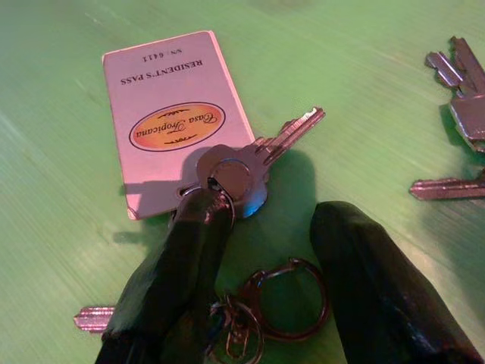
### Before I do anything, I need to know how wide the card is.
5.1 cm.

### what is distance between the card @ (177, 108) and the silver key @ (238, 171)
4.0 cm.

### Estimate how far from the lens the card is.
12.3 cm.

